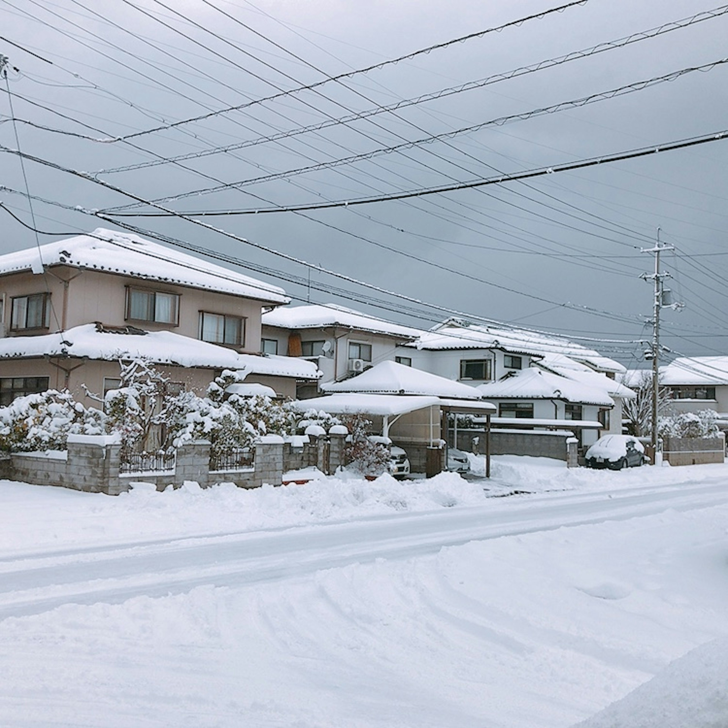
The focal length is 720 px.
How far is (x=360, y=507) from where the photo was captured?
17266mm

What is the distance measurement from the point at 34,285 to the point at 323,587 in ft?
58.8

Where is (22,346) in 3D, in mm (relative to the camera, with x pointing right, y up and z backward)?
(-10073, 506, -21297)

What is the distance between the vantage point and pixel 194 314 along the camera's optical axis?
84.7 ft

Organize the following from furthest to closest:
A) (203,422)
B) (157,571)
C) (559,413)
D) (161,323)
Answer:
(559,413) > (161,323) > (203,422) > (157,571)

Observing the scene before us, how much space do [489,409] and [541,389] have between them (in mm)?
9873

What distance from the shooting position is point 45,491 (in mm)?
15945

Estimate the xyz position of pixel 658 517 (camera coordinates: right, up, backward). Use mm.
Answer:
(6687, -3485, -16406)

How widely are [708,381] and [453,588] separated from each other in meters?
60.2

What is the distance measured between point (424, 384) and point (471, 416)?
854 cm

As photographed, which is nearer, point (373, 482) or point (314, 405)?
point (373, 482)

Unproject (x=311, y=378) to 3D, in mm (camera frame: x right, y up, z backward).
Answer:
(-2075, -580, -28469)

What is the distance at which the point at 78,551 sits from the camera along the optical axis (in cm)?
1133

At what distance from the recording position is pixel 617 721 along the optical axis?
2.82 m

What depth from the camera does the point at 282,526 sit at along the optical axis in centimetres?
1437

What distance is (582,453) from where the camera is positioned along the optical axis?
36000 mm

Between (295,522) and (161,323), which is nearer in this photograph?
(295,522)

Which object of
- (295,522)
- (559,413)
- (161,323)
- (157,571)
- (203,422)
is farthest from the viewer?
(559,413)

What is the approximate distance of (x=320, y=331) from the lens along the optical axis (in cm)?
3234

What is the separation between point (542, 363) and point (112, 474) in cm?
3238

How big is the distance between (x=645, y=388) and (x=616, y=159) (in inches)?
1703

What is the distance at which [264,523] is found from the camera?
14672 millimetres
